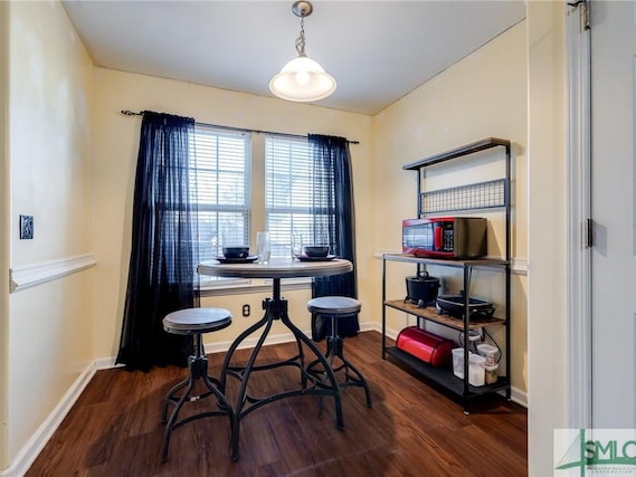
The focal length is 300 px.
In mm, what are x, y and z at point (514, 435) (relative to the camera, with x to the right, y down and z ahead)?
(1082, 1084, 1687)

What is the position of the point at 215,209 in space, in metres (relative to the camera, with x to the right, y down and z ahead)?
(-1.01, -0.29, 2.91)

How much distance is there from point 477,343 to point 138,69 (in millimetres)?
3550

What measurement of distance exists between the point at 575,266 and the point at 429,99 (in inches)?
86.5

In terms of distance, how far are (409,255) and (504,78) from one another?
144 centimetres

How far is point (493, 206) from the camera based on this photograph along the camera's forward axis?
2.23m

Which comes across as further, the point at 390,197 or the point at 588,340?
the point at 390,197

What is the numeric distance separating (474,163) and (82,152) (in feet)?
10.0

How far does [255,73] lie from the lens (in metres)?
2.64

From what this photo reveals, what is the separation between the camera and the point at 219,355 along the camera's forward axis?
9.12ft

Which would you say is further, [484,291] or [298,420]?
[484,291]

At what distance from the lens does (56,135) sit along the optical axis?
1804mm

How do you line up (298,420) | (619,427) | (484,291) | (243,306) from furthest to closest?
1. (243,306)
2. (484,291)
3. (298,420)
4. (619,427)

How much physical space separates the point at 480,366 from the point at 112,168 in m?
3.26

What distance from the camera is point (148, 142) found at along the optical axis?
8.41 feet

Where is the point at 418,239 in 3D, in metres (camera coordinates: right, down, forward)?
(0.80, 0.01, 2.42)

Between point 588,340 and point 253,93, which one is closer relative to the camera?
point 588,340

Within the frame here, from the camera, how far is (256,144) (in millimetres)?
3053

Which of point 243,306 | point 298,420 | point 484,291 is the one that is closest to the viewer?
point 298,420

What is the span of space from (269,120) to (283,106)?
219mm

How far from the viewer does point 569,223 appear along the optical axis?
1.13m

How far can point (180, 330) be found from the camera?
160 centimetres

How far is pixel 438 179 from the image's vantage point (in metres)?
2.71
